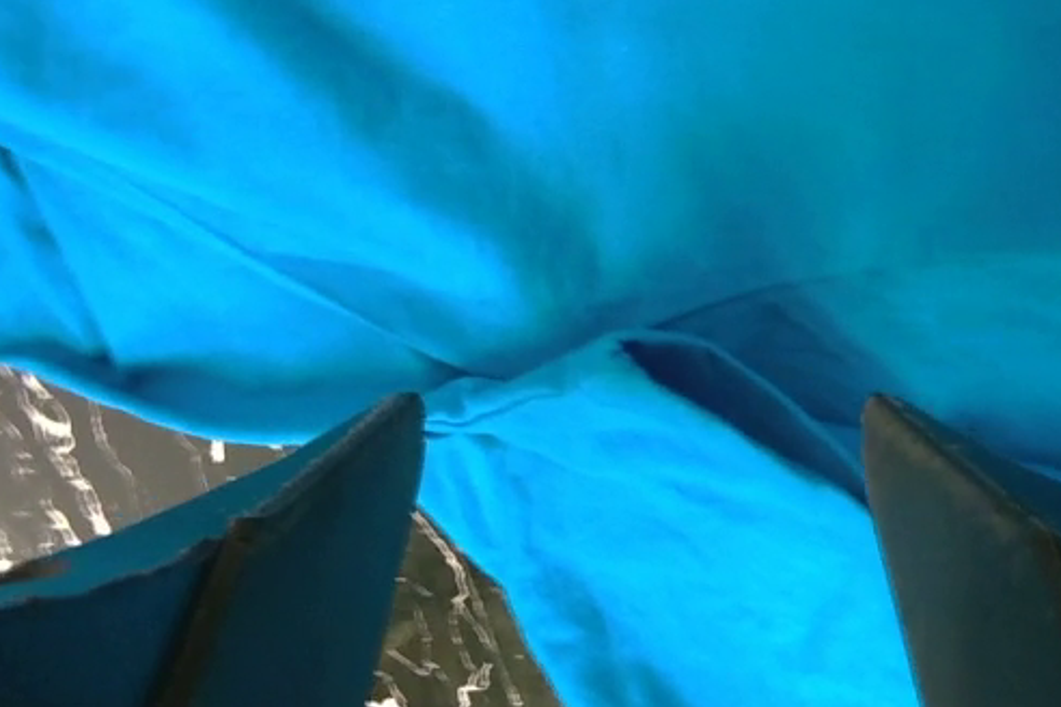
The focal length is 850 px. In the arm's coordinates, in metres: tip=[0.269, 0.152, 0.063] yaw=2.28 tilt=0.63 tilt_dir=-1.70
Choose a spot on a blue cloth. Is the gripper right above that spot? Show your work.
Blue cloth: pixel (643, 121)
Going straight down, the gripper lands at: (730, 314)
Offset right in the picture: about -0.020 m
Offset up in the picture: about 0.041 m
Picture right, in the arm's axes = (cos(yaw), sin(yaw)) = (cos(2.28), sin(2.28)) = (-0.651, 0.759)
Picture up, in the arm's axes = (-sin(yaw), cos(yaw)) = (-0.759, -0.651)
Move = offset right * picture right + offset up * picture up = -0.020 * (-0.651, 0.759) + 0.041 * (-0.759, -0.651) = (-0.018, -0.042) m
New position = tip + move = (0.269, 0.152) + (-0.018, -0.042) = (0.251, 0.110) m
Distance to move = sqrt((-0.018)^2 + (-0.042)^2) = 0.046 m
Lined up (within 0.02 m)? 0.046 >= 0.02, so no
